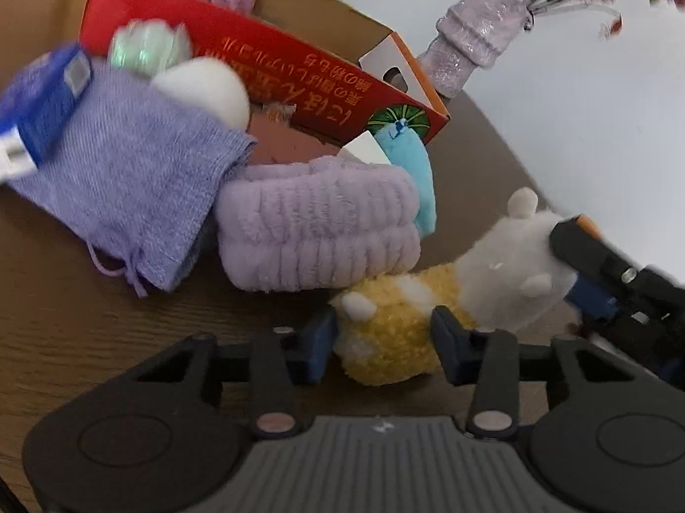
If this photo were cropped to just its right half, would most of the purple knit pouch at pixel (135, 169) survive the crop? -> no
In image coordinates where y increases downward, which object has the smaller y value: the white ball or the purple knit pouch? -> the white ball
